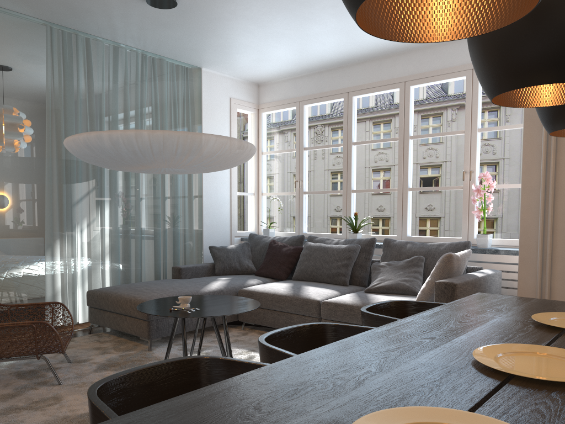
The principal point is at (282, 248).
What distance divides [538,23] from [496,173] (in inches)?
2330

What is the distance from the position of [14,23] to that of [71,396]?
316cm

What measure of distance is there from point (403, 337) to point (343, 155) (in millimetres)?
4114

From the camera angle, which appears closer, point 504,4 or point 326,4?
point 504,4

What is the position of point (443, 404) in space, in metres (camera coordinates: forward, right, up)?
(1.07, 0.36, -0.34)

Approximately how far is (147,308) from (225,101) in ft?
11.3

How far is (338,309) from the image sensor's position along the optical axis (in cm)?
386

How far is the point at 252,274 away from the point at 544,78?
14.8 feet

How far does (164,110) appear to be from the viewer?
525cm

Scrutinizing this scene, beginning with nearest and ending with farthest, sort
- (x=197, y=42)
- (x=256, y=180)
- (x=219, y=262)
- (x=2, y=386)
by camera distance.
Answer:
(x=2, y=386) < (x=197, y=42) < (x=219, y=262) < (x=256, y=180)

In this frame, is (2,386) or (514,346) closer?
(514,346)

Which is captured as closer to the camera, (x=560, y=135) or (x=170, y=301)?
(x=560, y=135)

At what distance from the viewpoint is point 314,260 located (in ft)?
15.9

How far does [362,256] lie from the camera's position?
471 centimetres

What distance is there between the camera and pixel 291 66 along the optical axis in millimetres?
5562

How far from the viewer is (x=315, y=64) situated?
216 inches

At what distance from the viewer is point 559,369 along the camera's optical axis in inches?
52.0

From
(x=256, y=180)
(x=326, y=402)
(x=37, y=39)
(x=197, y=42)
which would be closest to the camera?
(x=326, y=402)

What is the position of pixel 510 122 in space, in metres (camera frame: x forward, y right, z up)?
(53.67, 25.10, 13.84)

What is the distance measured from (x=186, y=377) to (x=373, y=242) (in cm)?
350

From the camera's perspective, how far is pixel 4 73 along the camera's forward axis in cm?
404

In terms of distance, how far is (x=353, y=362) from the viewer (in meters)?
1.38

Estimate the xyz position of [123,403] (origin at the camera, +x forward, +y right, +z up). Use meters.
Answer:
(1.29, -0.42, -0.41)
